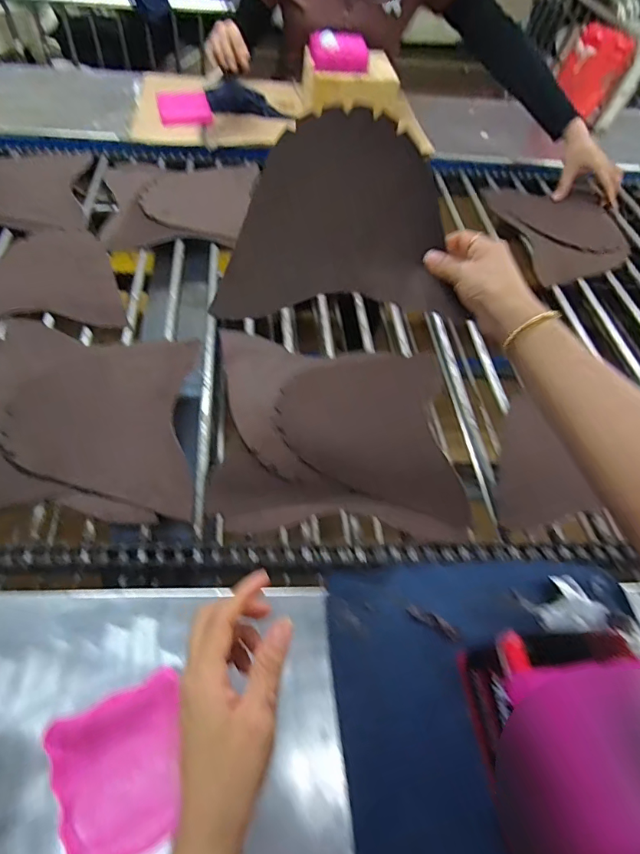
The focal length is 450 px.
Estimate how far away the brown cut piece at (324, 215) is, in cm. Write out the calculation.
Endpoints: (210, 311), (466, 311)
Physical size ≈ 26.3 cm
Size in pixels = 466 - 210 = 256 px
Distance from the camera = focal length × physical size / size in pixels = 450 × 26.3 / 256 = 46.2 cm
